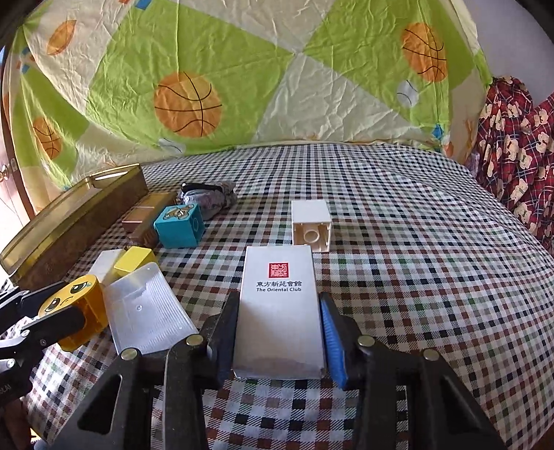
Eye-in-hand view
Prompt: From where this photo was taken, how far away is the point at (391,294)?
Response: That's 14.1 centimeters.

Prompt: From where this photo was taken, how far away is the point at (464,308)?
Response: That's 11.7 centimeters.

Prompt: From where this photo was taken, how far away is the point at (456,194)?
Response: That's 26.1 centimeters.

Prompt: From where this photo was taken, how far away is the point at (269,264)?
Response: That's 12.7 centimeters.

